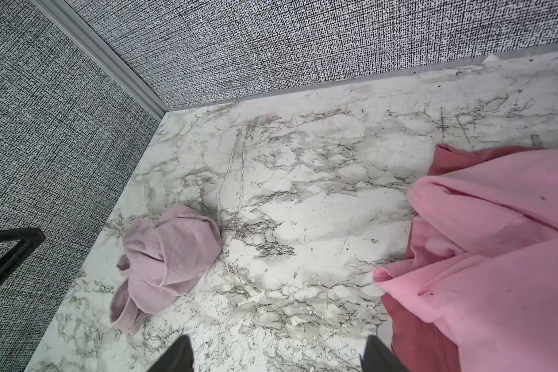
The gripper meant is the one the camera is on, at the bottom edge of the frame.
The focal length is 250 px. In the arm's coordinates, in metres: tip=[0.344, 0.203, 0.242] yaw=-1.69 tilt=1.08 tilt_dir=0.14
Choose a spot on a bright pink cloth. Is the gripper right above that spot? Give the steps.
Bright pink cloth: pixel (521, 276)
Going straight down, the gripper lands at: (366, 363)
Gap right in the image ≈ 0.126 m
Gap up in the image ≈ 0.043 m
Image right, in the arm's axes = (cos(yaw), sin(yaw)) = (cos(-1.69), sin(-1.69)) = (-0.119, -0.993)
Image up, in the arm's axes = (-sin(yaw), cos(yaw)) = (0.993, -0.119)
Move = gap right × image right + gap up × image up = 0.126 × (-0.119, -0.993) + 0.043 × (0.993, -0.119) = (0.028, -0.130) m
Goal = tip + move = (0.344, 0.203) + (0.028, -0.130) = (0.372, 0.073) m
Distance to move = √(0.028² + (-0.130)²) = 0.133 m
Lined up (within 0.02 m)? 0.133 ≥ 0.02, so no
